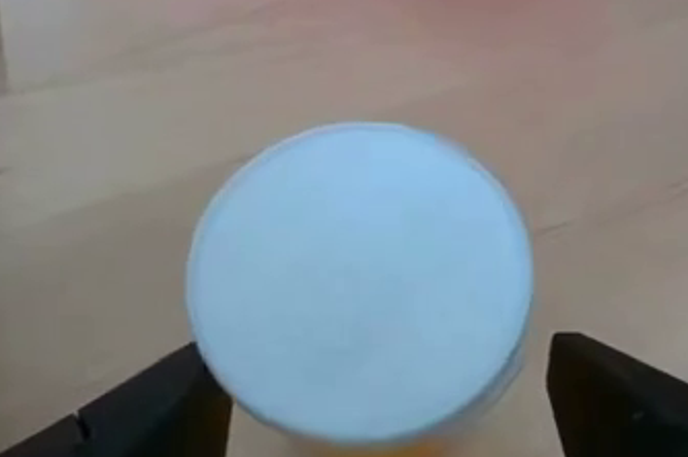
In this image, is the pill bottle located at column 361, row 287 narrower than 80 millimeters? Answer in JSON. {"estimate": true}
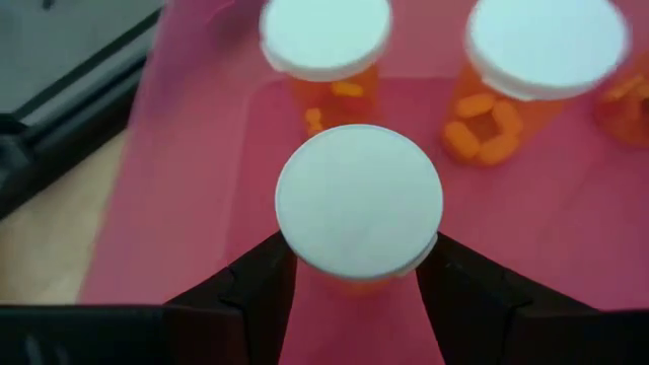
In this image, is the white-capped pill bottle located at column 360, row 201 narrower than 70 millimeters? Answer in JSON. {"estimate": true}
